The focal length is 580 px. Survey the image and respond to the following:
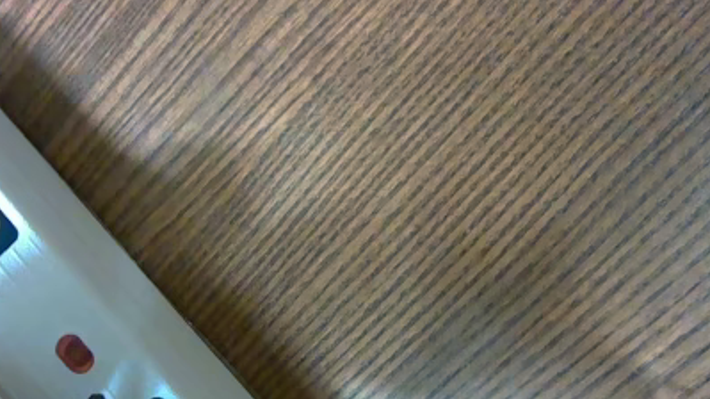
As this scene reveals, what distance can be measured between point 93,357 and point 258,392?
3.4 centimetres

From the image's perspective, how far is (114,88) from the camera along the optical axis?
0.424 ft

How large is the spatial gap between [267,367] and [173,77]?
64mm

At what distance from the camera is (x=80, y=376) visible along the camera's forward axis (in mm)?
106

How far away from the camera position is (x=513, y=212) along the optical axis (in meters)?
0.11

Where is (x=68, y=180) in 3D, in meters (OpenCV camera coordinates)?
(-0.063, -0.004, 0.132)

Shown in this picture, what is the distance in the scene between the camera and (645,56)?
98 millimetres

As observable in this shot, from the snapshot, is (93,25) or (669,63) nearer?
(669,63)

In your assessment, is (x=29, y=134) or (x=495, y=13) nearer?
(x=495, y=13)

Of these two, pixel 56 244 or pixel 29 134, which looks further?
pixel 29 134

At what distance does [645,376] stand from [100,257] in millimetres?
107

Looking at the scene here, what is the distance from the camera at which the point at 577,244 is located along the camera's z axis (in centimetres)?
10.3

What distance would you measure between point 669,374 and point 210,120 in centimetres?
10.2

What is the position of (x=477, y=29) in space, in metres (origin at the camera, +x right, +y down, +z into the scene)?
(0.023, -0.031, 0.107)

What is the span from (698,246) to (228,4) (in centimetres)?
10.1

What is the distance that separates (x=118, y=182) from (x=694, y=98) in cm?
11.6

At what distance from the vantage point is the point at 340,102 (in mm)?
115

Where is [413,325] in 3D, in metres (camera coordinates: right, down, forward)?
(0.012, 0.025, 0.113)

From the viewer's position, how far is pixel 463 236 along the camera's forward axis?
0.11 m

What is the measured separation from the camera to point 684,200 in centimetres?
9.7

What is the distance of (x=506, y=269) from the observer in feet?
0.35
